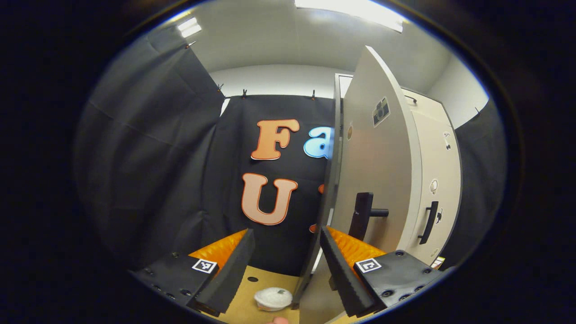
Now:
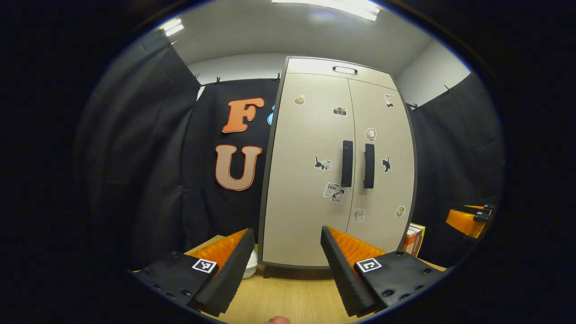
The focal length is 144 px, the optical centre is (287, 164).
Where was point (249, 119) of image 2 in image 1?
[282, 145]
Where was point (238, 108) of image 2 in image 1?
[269, 130]
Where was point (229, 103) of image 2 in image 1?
[259, 123]
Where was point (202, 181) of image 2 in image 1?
[225, 210]
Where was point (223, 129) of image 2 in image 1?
[252, 155]
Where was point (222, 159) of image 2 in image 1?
[249, 190]
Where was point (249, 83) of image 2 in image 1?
[281, 99]
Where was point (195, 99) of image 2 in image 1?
[218, 114]
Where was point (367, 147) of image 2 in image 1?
[431, 205]
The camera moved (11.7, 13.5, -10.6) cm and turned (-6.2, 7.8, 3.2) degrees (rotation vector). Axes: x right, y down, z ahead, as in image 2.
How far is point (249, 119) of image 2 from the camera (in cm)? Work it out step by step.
In image 1: (282, 145)
Lens distortion: too large to triangulate
Estimated depth ≈ 94.3 cm
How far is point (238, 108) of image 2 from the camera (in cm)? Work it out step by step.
In image 1: (269, 130)
Lens distortion: too large to triangulate
Estimated depth ≈ 96.0 cm
